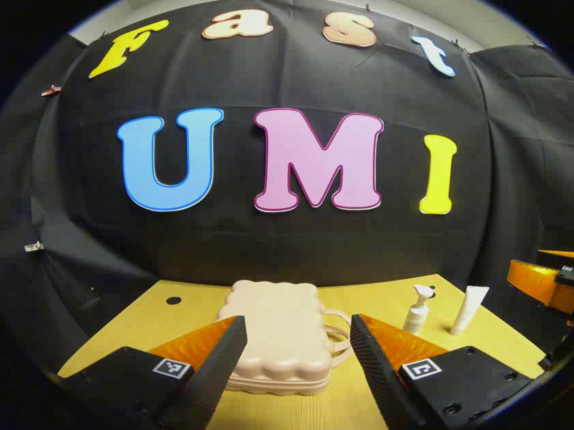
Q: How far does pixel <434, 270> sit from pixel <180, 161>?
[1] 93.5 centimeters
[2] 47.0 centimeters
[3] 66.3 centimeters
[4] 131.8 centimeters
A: 1
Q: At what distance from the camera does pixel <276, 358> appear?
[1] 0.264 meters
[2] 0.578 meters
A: 1
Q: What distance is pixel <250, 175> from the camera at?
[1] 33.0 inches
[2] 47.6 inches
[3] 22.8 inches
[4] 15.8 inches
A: 3
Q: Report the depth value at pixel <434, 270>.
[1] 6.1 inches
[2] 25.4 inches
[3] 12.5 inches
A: 2
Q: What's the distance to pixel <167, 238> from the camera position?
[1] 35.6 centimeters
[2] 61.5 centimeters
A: 2
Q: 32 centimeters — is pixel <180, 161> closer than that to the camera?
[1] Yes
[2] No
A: 2
